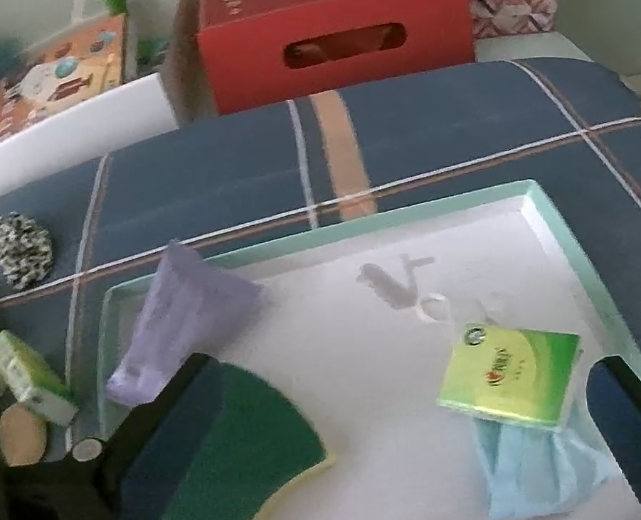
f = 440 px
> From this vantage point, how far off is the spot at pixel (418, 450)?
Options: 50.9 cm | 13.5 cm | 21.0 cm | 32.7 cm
21.0 cm
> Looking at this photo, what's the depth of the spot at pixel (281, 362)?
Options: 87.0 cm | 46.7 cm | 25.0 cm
25.0 cm
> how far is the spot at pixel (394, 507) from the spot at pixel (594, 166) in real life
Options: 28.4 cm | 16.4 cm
28.4 cm
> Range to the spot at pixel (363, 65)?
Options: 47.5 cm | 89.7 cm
47.5 cm
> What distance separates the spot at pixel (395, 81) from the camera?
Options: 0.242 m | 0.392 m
0.392 m
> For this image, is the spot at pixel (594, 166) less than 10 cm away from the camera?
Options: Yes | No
No
